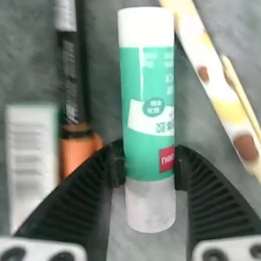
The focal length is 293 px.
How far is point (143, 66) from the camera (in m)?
0.10
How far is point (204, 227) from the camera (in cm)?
8.4
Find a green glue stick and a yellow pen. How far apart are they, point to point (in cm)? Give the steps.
Green glue stick: pixel (146, 98), depth: about 10.0 cm
Yellow pen: pixel (203, 72), depth: about 11.4 cm
Difference across the image: about 2.3 cm
Depth difference = 11.4 - 10.0 = 1.4 cm
Distance = sqrt(difference across the image^2 + depth difference^2) = sqrt(2.3^2 + 1.4^2) = 2.7 cm
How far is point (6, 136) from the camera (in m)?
0.12
